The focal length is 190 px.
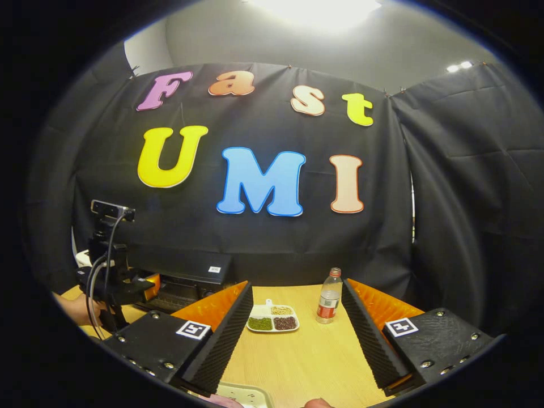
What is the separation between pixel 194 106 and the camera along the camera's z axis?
0.683 metres

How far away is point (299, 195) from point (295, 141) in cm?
26.6

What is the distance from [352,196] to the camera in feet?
2.462

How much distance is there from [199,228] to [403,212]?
95.2 centimetres

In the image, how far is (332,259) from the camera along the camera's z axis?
0.717 meters

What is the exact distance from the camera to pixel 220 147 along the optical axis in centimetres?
68.6

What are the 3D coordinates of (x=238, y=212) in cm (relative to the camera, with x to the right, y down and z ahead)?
(-12.6, 3.5, 67.7)

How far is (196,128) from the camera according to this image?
0.679 metres

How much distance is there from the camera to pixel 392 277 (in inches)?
28.21

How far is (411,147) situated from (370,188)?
0.409 m

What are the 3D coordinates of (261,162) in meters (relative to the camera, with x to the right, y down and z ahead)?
(-0.044, -0.187, 0.704)

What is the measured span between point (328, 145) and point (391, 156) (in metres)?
0.380

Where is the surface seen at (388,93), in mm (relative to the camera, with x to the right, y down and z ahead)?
(794, -921, 871)

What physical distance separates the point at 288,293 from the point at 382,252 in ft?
1.681

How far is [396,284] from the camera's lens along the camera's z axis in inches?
27.49

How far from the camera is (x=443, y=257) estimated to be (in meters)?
0.526

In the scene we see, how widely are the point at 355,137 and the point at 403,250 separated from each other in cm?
71.2

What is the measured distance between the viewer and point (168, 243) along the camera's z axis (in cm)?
63.9
